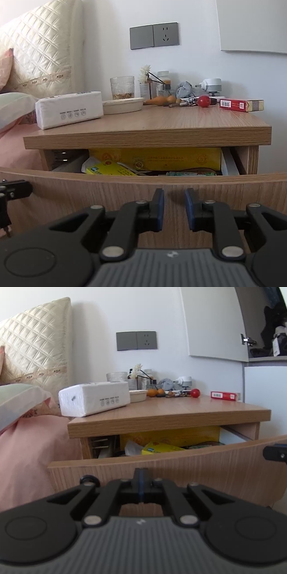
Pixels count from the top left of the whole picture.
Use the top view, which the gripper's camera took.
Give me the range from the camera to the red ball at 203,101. Roughly 45.9 centimeters
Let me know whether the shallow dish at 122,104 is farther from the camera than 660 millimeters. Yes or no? No
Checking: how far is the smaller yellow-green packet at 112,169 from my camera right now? Roughly 35.8 centimeters
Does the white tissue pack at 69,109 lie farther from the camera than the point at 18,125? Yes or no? No
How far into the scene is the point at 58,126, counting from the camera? Roughly 38.0 centimeters
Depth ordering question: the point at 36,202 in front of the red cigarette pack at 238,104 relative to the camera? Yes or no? Yes
